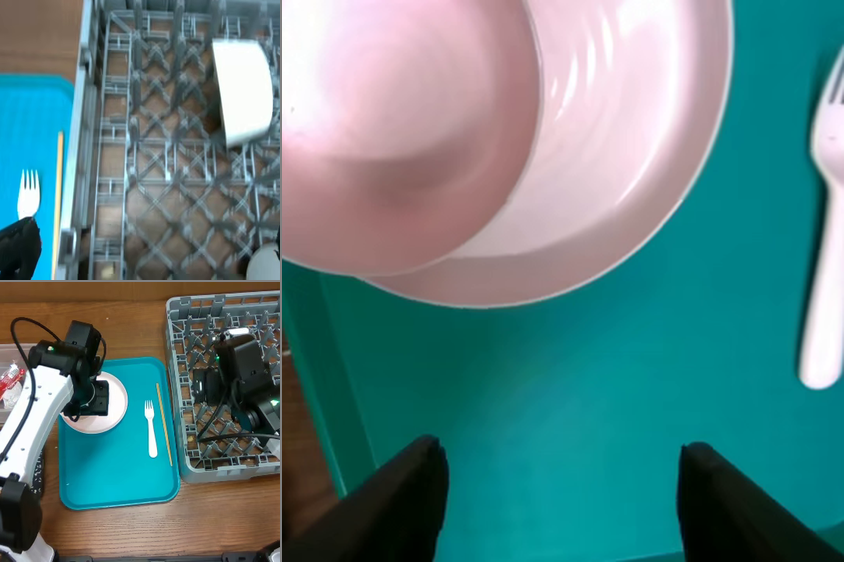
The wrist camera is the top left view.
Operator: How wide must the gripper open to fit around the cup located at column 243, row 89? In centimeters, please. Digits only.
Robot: 5.0
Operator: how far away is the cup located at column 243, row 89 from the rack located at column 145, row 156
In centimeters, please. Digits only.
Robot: 15.5
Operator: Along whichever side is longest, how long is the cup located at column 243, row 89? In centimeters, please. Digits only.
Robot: 10.1
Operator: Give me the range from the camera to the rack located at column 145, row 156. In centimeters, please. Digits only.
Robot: 33.2
